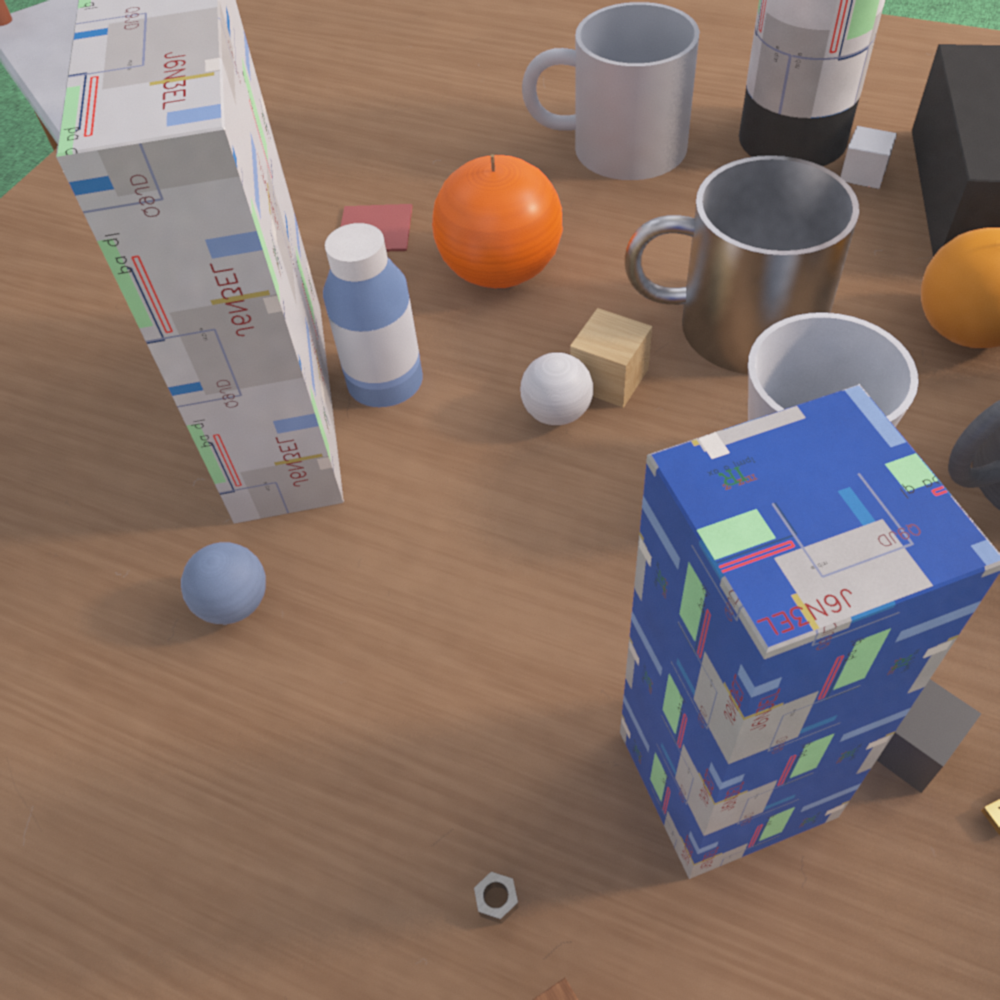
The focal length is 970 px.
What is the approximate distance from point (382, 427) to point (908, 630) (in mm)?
350

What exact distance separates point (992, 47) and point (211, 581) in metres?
0.592

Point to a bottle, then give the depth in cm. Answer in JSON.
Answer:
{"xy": [371, 318], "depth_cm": 51.0}

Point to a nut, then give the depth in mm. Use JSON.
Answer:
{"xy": [490, 884], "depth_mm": 396}

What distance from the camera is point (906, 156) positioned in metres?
0.676

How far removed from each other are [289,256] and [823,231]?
0.298 metres

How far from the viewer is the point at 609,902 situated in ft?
1.297

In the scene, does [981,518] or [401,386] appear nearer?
[981,518]

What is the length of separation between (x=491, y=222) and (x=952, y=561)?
37.8cm

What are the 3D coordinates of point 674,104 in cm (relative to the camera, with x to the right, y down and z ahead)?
(11.5, -26.0, 64.0)

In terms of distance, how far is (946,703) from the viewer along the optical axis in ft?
1.328

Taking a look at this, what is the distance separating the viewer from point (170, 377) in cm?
43.1

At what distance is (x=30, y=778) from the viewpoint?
1.450 ft

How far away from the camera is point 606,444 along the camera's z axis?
1.765ft

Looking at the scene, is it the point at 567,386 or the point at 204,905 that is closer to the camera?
the point at 204,905

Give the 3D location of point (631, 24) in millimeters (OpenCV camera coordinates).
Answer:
(90, -326, 668)

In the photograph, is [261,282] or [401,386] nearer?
[261,282]

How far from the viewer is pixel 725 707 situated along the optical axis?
0.283 meters

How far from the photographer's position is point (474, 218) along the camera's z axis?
56.4 cm
